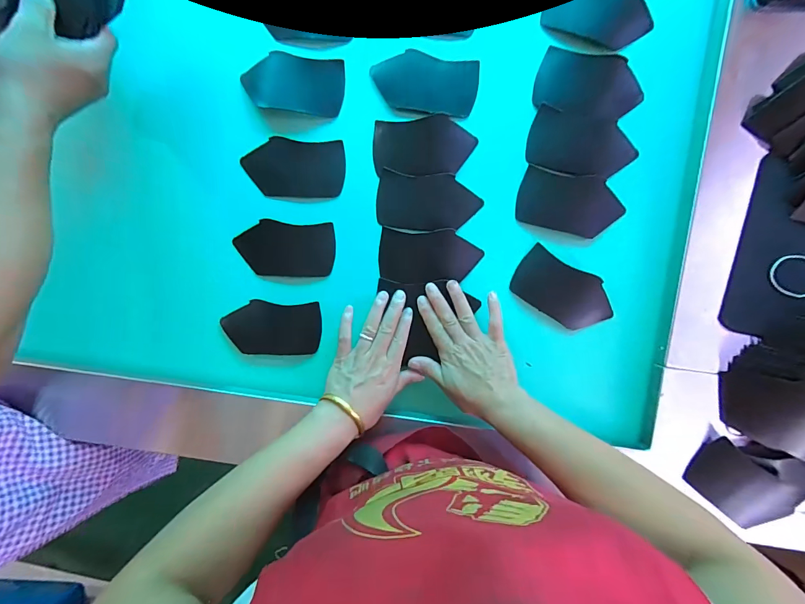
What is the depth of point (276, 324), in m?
0.487
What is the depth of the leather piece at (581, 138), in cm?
45.4
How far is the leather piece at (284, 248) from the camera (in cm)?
47.8
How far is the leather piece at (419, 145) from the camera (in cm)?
46.1
